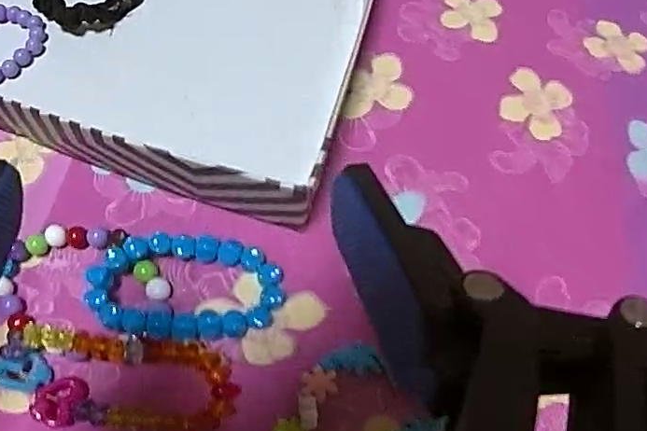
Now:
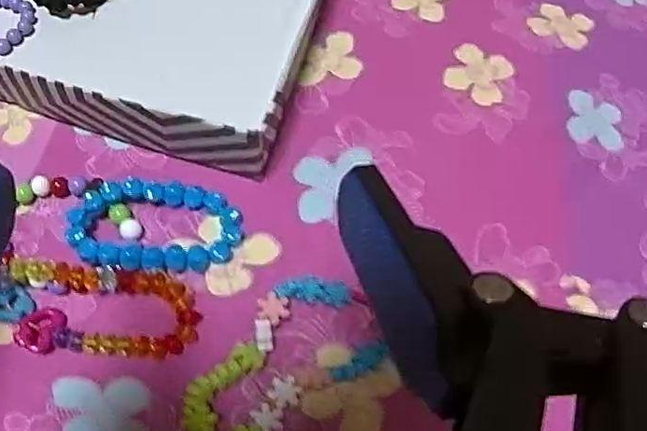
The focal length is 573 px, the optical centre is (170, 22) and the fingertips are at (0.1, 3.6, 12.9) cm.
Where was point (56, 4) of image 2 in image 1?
[69, 19]
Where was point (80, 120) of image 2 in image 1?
[98, 160]
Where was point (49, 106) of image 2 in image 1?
[63, 144]
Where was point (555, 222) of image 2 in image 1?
[614, 272]
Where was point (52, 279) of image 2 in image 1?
[71, 347]
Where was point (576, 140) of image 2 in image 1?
[637, 178]
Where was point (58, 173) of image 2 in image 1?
[75, 222]
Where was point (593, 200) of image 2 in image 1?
out of view
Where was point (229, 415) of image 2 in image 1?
out of view
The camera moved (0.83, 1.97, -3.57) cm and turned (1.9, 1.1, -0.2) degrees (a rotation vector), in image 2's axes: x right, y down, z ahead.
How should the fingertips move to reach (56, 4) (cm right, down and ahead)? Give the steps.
In image 1: (69, 19)
Lens distortion: small
Without the rotation = (69, 19) rotated by (-1.9, -1.1, 0.2) degrees = (58, 38)
Disparity in y = 38 - 4 = 34 px
Pixels from centre = 38 - 22 = 16 px
Depth = (focal length * move down - pixels from centre * move ahead) / disparity = (573 * 1.97 - 16 * (-3.57)) / 34 = (1128.81 - (-57.12)) / 34 = 1185.93 / 34 = 34.9 cm
Right of the camera ≈ -7.1 cm
Down from the camera ≈ -1.2 cm
Offset = (right, down, depth) - fingertips = (-7.1, -1.2, 34.9) - (0.1, 3.6, 12.9) = (-7.2, -4.8, 22.0) cm
Between the fingers? no
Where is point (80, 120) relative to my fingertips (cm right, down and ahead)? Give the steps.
In image 1: (98, 160)
Lens distortion: small
Without the rotation = (98, 160) rotated by (-1.9, -1.1, 0.2) degrees = (86, 180)
Disparity in y = 180 - 120 = 60 px
Pixels from centre = 180 - 22 = 158 px
Depth = (focal length * move down - pixels from centre * move ahead) / disparity = (573 * 1.97 - 158 * (-3.57)) / 60 = (1128.81 - (-564.06)) / 60 = 1692.87 / 60 = 28.2 cm
Right of the camera = (x - centre x) * depth / focal length = (80 - 170) * 28.2 / 573 = -4.4 cm
Down from the camera = (y - centre y) * depth / focal length = (120 - 22) * 28.2 / 573 = 4.8 cm
Offset = (right, down, depth) - fingertips = (-4.4, 4.8, 28.2) - (0.1, 3.6, 12.9) = (-4.5, 1.2, 15.3) cm
Between the fingers? no
